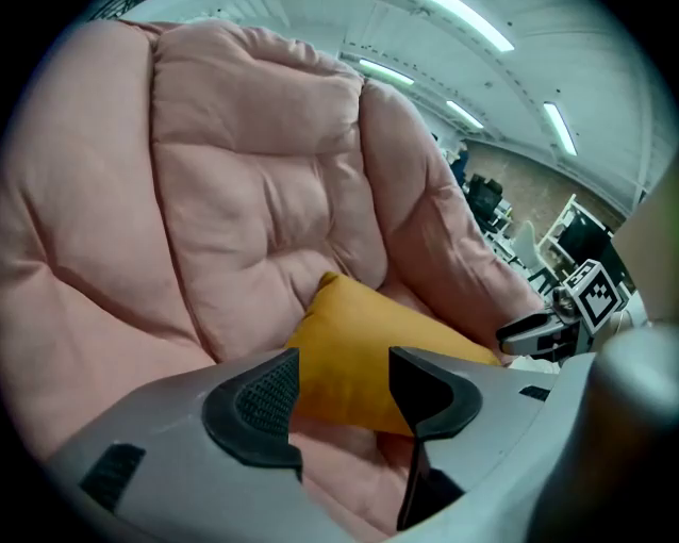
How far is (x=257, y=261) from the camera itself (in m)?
0.194

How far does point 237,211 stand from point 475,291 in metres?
0.393

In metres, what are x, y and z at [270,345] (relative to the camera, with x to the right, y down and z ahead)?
(-0.084, 0.091, 0.179)

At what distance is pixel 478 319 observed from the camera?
0.246 metres

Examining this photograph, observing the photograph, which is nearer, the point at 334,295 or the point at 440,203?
the point at 334,295

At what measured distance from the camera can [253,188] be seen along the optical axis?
172 millimetres

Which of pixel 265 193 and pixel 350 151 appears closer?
pixel 265 193

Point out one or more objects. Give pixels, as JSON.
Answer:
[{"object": "cushion", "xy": [361, 341]}]

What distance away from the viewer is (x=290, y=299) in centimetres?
21.6

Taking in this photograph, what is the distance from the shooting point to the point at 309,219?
0.241m

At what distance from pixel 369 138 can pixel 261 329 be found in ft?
1.270

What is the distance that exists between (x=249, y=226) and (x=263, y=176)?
2.78 inches

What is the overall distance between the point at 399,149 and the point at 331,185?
0.557 feet

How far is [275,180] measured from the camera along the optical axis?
0.193 metres

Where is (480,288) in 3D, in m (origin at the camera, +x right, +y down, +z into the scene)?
(0.261, 0.031, 0.240)

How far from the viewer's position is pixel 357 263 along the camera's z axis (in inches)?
11.66

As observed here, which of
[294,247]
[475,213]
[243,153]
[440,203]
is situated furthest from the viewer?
[475,213]

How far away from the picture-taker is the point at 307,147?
21.4 cm
